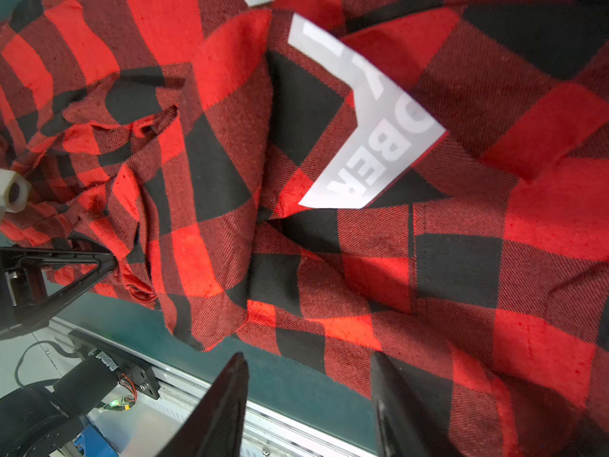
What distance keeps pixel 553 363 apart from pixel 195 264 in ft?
0.661

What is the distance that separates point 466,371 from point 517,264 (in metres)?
0.057

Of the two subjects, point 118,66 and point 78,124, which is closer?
point 118,66

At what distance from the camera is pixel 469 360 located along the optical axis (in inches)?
5.43

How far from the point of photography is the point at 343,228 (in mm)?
156

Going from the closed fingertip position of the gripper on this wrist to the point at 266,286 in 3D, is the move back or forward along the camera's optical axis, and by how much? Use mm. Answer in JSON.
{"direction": "forward", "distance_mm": 64}

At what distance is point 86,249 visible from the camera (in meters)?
0.241

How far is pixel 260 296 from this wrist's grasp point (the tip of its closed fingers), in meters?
0.074

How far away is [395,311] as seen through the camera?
153mm

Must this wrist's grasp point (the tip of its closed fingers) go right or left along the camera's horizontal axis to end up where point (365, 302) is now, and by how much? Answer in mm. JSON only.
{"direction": "right", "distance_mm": 38}

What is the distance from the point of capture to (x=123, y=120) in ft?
0.545

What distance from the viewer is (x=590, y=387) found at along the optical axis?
125 millimetres

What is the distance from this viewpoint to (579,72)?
0.289 feet

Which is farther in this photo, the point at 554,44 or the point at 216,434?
the point at 554,44

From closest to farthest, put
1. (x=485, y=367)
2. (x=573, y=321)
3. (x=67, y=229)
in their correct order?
(x=573, y=321) < (x=485, y=367) < (x=67, y=229)

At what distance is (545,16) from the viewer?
3.42 inches

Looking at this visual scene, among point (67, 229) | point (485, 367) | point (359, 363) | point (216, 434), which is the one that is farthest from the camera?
point (67, 229)

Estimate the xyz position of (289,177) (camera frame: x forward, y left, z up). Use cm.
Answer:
(13.9, 0.8, 2.6)

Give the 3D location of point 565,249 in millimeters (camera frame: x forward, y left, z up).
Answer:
(112, -112, -8)

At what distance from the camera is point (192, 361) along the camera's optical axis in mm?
320

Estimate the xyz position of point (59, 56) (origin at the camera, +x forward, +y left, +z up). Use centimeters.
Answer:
(16.8, 16.6, 10.9)

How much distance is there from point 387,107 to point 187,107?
9.5 centimetres

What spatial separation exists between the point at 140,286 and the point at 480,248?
27.3cm

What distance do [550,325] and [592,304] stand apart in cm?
2.0

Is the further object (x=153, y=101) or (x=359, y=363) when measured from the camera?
(x=359, y=363)

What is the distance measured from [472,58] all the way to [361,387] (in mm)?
181

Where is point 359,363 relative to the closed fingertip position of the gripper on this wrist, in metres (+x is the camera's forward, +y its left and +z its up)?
(0.077, -0.038, -0.035)
